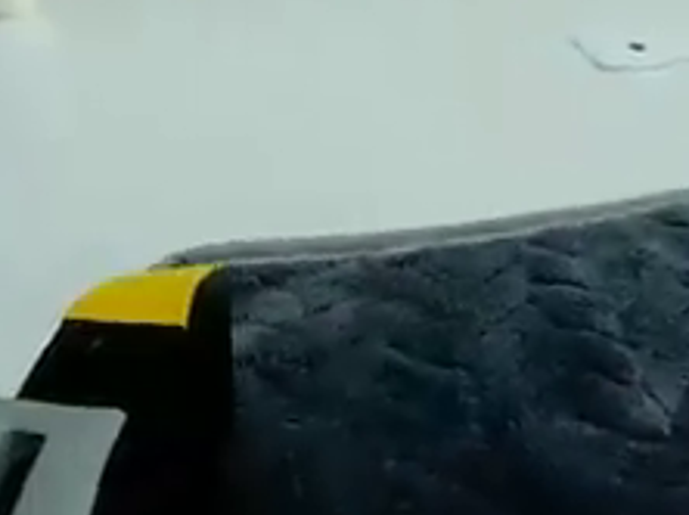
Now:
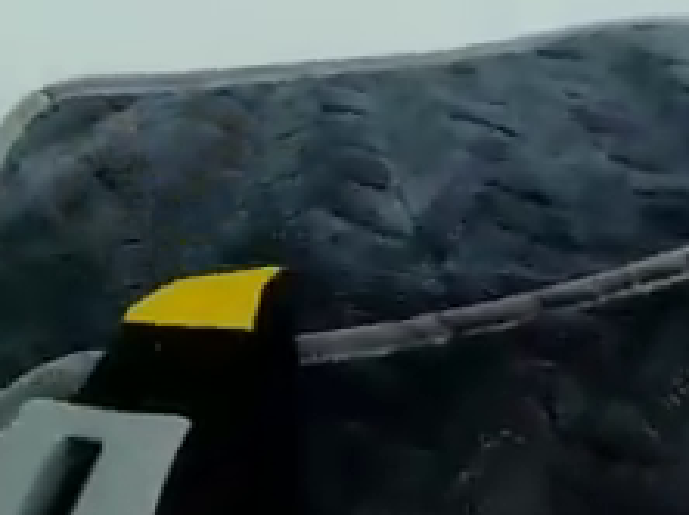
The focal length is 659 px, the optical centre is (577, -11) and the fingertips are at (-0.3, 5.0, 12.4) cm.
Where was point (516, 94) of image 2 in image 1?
out of view
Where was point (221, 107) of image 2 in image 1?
[408, 281]
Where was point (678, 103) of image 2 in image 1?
out of view
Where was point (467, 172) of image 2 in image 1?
out of view
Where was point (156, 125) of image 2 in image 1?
[329, 306]
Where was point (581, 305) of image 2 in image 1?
out of view
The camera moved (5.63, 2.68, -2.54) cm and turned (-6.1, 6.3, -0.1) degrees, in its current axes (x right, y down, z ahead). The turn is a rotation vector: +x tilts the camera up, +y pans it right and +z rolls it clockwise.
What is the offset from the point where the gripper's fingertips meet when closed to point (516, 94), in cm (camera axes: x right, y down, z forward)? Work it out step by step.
Same point in image 1: out of view, so can't triangulate
Estimated depth ≈ 24.9 cm
Right of the camera = (x - centre x) · depth / focal length = (516 - 577) · 24.9 / 659 = -2.3 cm
Down from the camera = (y - centre y) · depth / focal length = (94 - (-11)) · 24.9 / 659 = 4.0 cm
Offset = (right, down, depth) - fingertips = (-2.3, 4.0, 24.9) - (-0.3, 5.0, 12.4) = (-2.0, -1.0, 12.5) cm
Would closing now pinch that exact spot? no
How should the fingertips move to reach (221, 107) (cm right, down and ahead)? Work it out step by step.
Same point in image 1: (408, 281)
Lens distortion: too large to triangulate
Estimated depth ≈ 21.2 cm
Right of the camera ≈ -12.9 cm
Down from the camera ≈ 4.3 cm
Offset = (right, down, depth) - fingertips = (-12.9, 4.3, 21.2) - (-0.3, 5.0, 12.4) = (-12.6, -0.7, 8.8) cm
Would closing now pinch that exact spot? no
